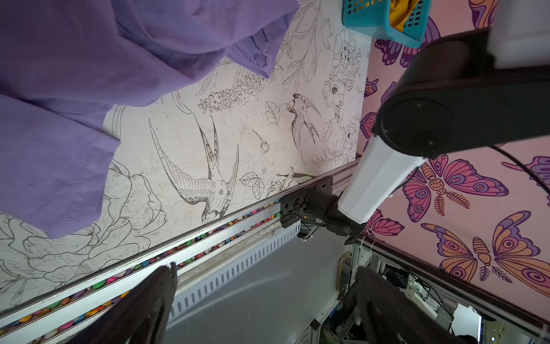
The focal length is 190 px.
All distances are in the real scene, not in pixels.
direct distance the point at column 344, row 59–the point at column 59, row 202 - 21 in.
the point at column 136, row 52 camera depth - 7 in.
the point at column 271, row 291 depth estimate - 18 in.
